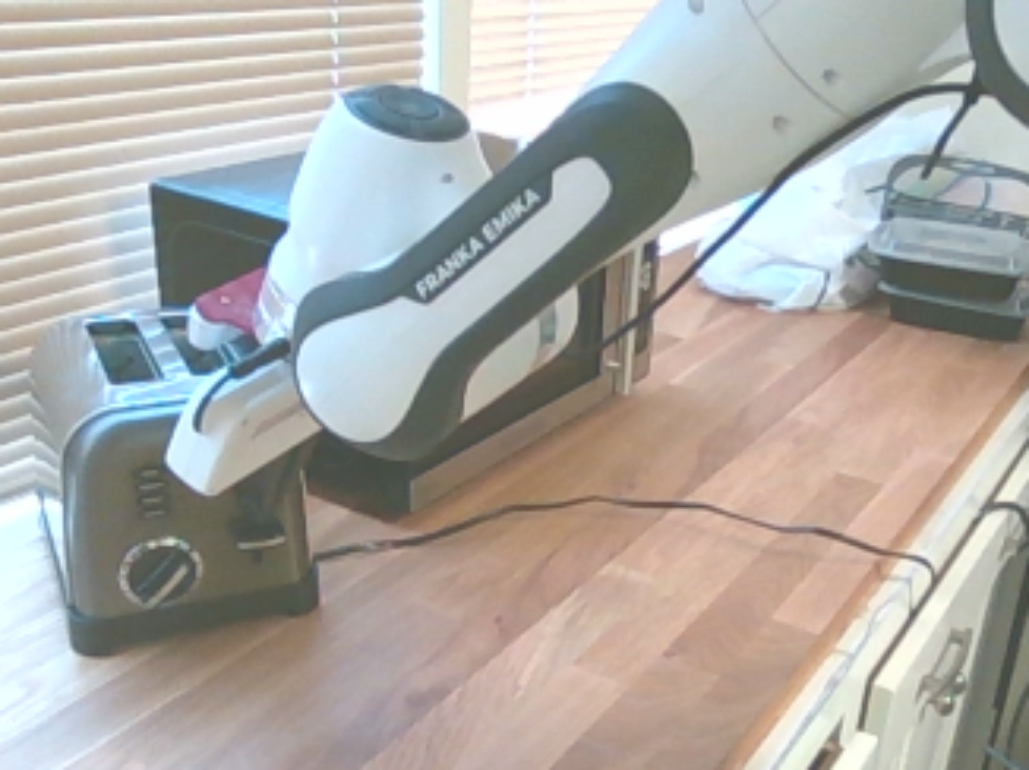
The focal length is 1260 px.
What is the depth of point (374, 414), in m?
0.627
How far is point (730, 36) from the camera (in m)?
0.535
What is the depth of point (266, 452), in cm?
79.5
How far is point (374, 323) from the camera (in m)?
0.611
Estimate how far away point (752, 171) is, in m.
0.566
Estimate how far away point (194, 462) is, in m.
0.748
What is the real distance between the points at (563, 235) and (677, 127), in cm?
6.9
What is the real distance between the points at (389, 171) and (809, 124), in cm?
24.2
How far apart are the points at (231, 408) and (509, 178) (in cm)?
26.2
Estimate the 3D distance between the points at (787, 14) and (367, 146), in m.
0.259
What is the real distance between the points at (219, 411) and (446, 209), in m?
0.180
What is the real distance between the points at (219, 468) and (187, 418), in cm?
3.5
